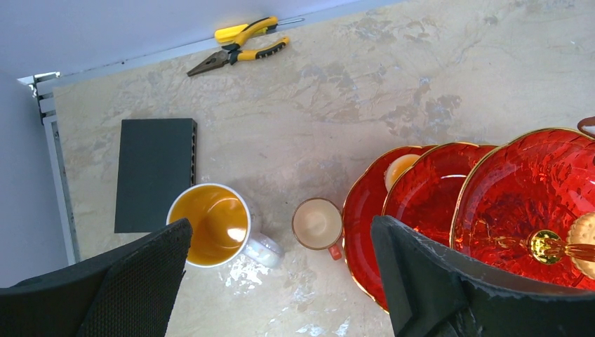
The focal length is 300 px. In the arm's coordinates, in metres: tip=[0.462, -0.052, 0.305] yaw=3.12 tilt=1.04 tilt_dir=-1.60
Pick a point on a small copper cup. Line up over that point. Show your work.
Small copper cup: at (318, 223)
Going straight down, the gripper lands at: (292, 229)
Offset right in the picture ≈ 0.034 m
Offset up in the picture ≈ 0.008 m
Picture right, in the arm's axes = (cos(yaw), sin(yaw)) = (cos(3.12), sin(3.12)) = (-1.000, 0.022)
Picture up, in the arm's axes = (-sin(yaw), cos(yaw)) = (-0.022, -1.000)
Move = offset right * picture right + offset up * picture up = 0.034 * (-1.000, 0.022) + 0.008 * (-0.022, -1.000) = (-0.034, -0.007) m
Target = tip + move = (0.462, -0.052) + (-0.034, -0.007) = (0.428, -0.059) m
Distance to move = sqrt((-0.034)^2 + (-0.007)^2) = 0.035 m
Already lined up (within 0.02 m)? 0.035 >= 0.02, so no
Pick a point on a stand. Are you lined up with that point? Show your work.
Stand: at (534, 190)
Going straight down, the gripper lands at: (292, 229)
Offset right in the picture ≈ 0.172 m
Offset up in the picture ≈ 0.024 m
Picture right, in the arm's axes = (cos(yaw), sin(yaw)) = (cos(3.12), sin(3.12)) = (-1.000, 0.022)
Picture up, in the arm's axes = (-sin(yaw), cos(yaw)) = (-0.022, -1.000)
Move = offset right * picture right + offset up * picture up = 0.172 * (-1.000, 0.022) + 0.024 * (-0.022, -1.000) = (-0.173, -0.020) m
Target = tip + move = (0.462, -0.052) + (-0.173, -0.020) = (0.289, -0.072) m
Distance to move = sqrt((-0.173)^2 + (-0.020)^2) = 0.174 m
Lined up (within 0.02 m)? 0.174 >= 0.02, so no
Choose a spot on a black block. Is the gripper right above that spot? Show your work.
Black block: at (156, 172)
Going straight down, the gripper lands at: (292, 229)
Offset right in the picture ≈ -0.188 m
Offset up in the picture ≈ 0.076 m
Picture right, in the arm's axes = (cos(yaw), sin(yaw)) = (cos(3.12), sin(3.12)) = (-1.000, 0.022)
Picture up, in the arm's axes = (-sin(yaw), cos(yaw)) = (-0.022, -1.000)
Move = offset right * picture right + offset up * picture up = -0.188 * (-1.000, 0.022) + 0.076 * (-0.022, -1.000) = (0.186, -0.080) m
Target = tip + move = (0.462, -0.052) + (0.186, -0.080) = (0.648, -0.132) m
Distance to move = sqrt(0.186^2 + (-0.080)^2) = 0.202 m
Lined up (within 0.02 m)? 0.202 >= 0.02, so no
